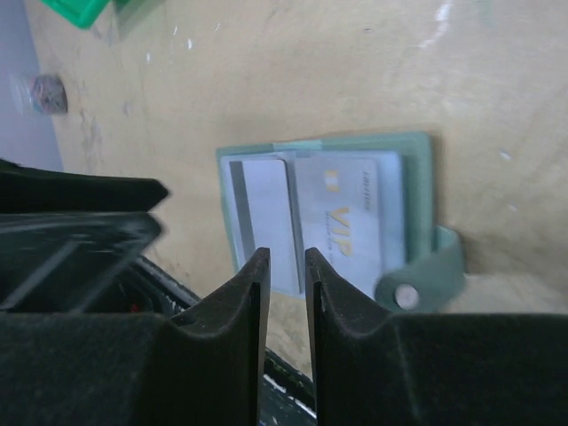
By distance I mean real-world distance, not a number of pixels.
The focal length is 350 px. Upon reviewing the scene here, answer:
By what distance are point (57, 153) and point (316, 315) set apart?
2.364 feet

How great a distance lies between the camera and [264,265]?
0.120 metres

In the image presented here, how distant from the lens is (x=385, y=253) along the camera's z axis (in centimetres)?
16.3

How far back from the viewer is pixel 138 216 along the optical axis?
0.162 m

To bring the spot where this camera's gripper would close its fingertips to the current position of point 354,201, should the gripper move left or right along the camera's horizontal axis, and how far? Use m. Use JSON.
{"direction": "right", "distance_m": 0.032}

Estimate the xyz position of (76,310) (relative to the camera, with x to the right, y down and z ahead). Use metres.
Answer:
(-0.101, 0.044, 0.163)

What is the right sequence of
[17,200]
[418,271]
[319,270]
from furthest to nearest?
[17,200], [418,271], [319,270]

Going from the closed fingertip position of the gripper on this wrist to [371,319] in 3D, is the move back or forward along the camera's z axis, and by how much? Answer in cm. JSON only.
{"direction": "back", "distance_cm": 7.6}

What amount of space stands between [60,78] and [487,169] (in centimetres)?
58.0

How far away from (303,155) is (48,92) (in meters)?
0.481

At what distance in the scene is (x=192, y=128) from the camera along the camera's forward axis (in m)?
0.280

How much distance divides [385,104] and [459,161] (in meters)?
0.042

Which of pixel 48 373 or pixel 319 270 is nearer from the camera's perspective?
pixel 48 373

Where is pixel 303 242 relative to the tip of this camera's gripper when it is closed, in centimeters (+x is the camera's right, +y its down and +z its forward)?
(0.9, -0.1, 5.5)

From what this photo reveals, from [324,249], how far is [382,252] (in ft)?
0.122

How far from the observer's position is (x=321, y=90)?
7.10 inches

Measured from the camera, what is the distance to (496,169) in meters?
0.132

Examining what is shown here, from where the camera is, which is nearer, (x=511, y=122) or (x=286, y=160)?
(x=511, y=122)

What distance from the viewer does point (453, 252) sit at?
0.142 metres

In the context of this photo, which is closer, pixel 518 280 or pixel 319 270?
pixel 319 270

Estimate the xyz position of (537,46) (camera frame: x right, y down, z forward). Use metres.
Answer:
(0.082, -0.057, 0.114)

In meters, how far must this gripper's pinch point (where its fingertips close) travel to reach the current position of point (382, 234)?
0.046

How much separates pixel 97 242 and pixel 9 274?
37mm

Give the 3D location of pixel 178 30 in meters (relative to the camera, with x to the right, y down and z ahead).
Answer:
(-0.083, -0.140, 0.259)

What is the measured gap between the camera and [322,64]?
17.6 cm

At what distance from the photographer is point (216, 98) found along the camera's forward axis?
246mm

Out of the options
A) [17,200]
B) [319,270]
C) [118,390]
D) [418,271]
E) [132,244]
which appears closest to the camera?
[118,390]
